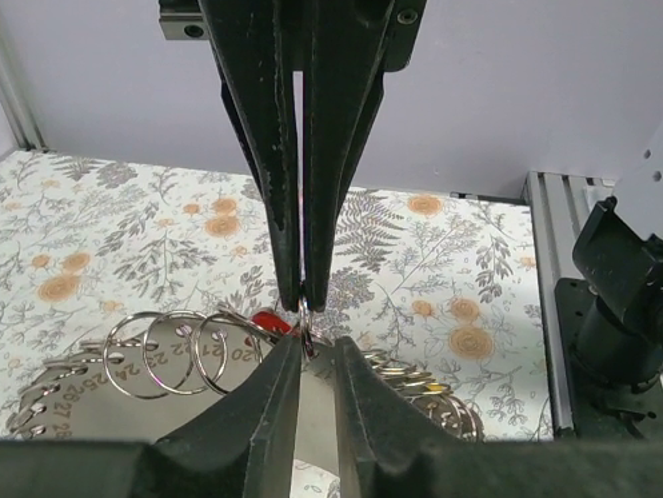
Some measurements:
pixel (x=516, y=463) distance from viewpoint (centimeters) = 3.3
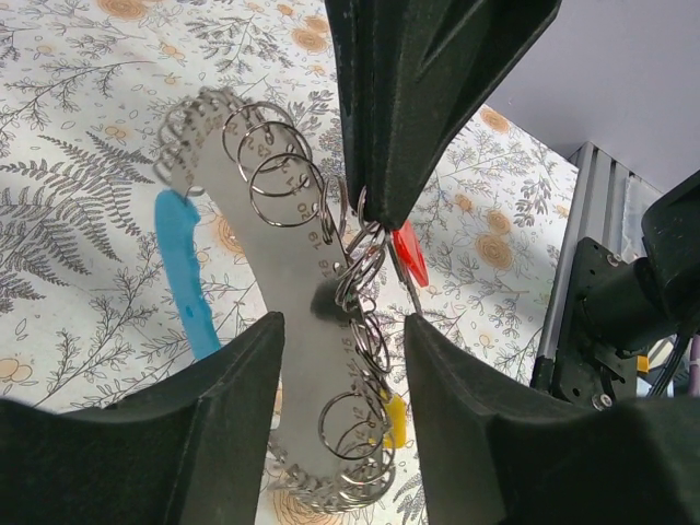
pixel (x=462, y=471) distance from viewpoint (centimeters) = 7.6
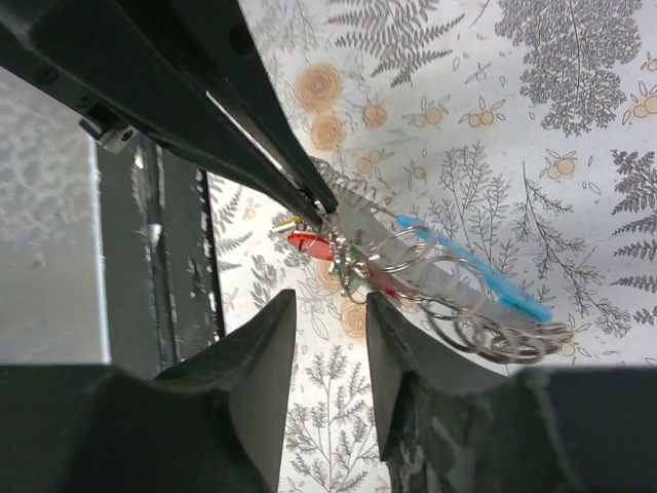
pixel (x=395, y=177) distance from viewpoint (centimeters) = 29.6
